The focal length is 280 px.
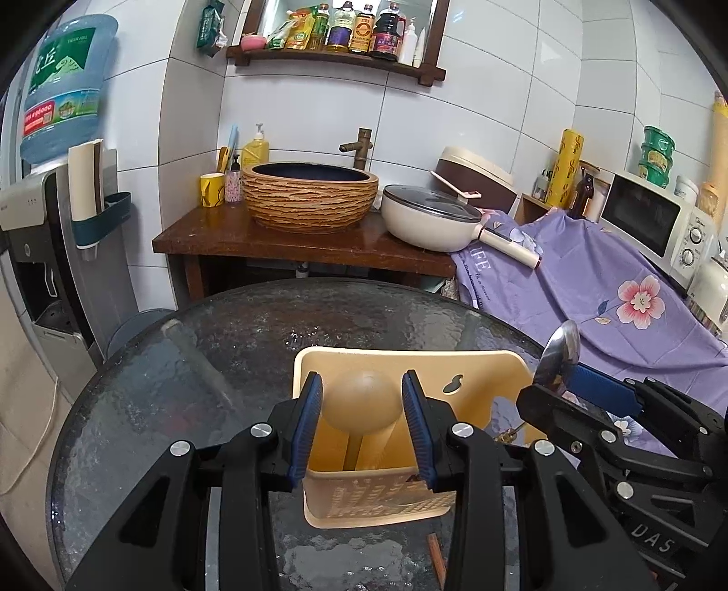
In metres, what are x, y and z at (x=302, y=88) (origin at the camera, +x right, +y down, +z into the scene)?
(-0.216, -0.766, 0.745)

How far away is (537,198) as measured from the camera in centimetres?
100.2

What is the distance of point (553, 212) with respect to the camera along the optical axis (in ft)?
2.763

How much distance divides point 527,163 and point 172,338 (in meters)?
1.355

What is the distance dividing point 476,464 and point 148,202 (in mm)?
838

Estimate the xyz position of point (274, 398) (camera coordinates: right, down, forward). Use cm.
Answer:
(-9.9, 10.3, 28.6)

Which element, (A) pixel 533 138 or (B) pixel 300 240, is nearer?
(B) pixel 300 240

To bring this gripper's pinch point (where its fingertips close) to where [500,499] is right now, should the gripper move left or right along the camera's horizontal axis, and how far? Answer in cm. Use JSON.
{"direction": "right", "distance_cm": 3.2}

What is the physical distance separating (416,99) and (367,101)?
181 millimetres

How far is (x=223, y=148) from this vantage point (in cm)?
78.1

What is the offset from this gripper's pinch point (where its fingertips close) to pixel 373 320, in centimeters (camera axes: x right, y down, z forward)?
(1.5, -1.2, 30.7)

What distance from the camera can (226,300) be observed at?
413 mm

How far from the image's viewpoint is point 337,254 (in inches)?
25.08

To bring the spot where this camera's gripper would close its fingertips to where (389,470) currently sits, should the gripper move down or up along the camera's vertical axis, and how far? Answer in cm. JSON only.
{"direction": "down", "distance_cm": 3.1}

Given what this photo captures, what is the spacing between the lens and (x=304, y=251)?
24.59 inches

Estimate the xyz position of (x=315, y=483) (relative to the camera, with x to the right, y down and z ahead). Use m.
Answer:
(-0.019, 0.072, 0.095)

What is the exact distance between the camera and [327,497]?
0.377 ft

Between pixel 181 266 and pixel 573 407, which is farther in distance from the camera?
pixel 181 266

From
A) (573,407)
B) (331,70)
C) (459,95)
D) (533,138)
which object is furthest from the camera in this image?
(533,138)

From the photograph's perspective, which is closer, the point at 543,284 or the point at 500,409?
the point at 500,409

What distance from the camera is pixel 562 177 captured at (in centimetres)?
82.4

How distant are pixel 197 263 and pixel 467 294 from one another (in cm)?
70.7

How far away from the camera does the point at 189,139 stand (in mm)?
605

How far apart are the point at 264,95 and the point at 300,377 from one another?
1045 millimetres

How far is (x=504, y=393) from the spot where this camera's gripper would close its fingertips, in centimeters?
10.5

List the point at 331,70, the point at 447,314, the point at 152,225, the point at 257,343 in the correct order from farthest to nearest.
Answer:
the point at 331,70 > the point at 152,225 > the point at 447,314 > the point at 257,343
